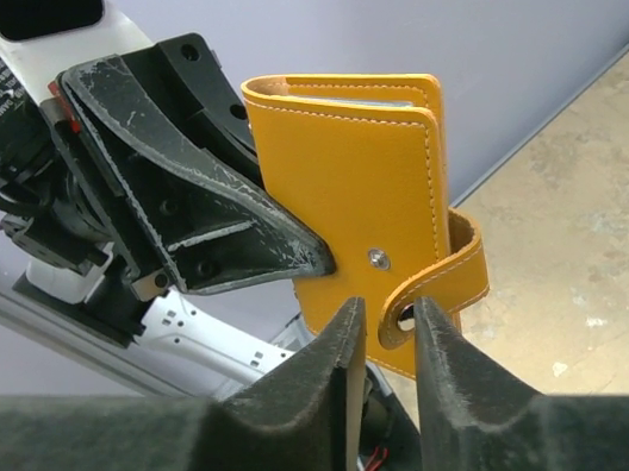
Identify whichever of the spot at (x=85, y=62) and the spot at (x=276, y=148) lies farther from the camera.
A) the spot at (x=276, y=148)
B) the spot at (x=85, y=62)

B

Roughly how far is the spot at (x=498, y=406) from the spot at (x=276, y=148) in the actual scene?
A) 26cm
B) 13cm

B

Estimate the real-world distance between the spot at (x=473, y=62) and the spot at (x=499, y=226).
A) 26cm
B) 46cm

A

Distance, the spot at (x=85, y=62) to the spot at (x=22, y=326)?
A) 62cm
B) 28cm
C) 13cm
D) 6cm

A

